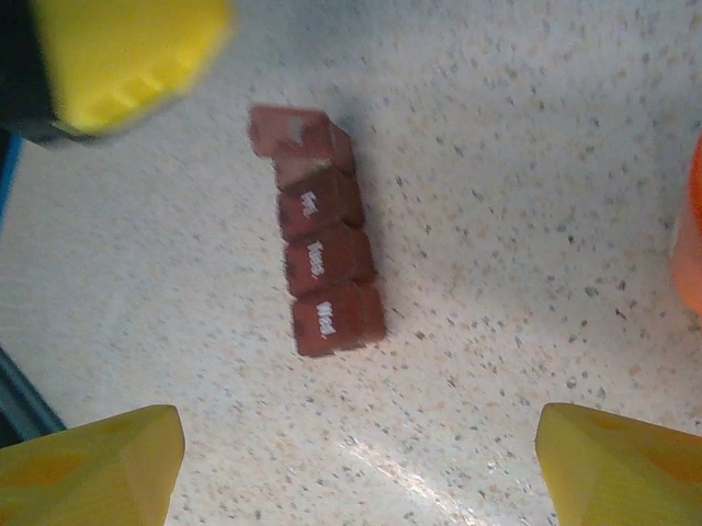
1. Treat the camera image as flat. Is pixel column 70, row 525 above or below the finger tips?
below
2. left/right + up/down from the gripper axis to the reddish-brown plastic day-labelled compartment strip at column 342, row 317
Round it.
left 1 cm and down 3 cm
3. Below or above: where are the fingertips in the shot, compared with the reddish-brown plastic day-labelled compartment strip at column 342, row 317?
below
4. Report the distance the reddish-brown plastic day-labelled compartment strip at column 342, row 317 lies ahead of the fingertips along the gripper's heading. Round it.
9 cm
